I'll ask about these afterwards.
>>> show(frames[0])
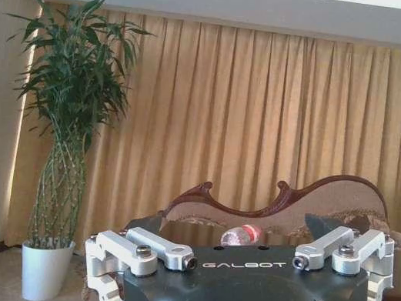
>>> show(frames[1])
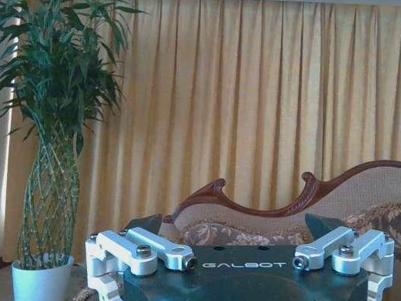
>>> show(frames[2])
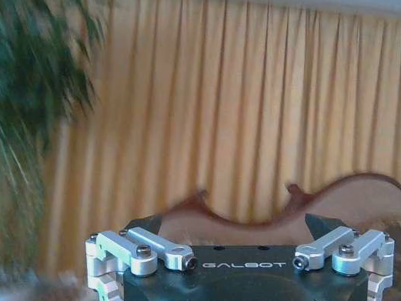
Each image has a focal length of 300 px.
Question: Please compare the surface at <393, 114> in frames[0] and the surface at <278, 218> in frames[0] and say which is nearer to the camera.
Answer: The surface at <278, 218> in frames[0], by the look of it.

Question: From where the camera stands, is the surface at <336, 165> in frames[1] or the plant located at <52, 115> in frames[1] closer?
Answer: The plant located at <52, 115> in frames[1] is closer.

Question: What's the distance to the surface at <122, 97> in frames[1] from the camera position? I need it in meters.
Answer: It's about 2.51m away.

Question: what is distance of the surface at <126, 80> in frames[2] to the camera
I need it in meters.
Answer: Roughly 2.36m from the viewpoint.

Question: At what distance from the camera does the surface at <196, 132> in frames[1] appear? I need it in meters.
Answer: Roughly 2.51m from the viewpoint.

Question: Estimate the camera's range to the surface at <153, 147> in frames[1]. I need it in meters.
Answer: Maybe 2.54m.

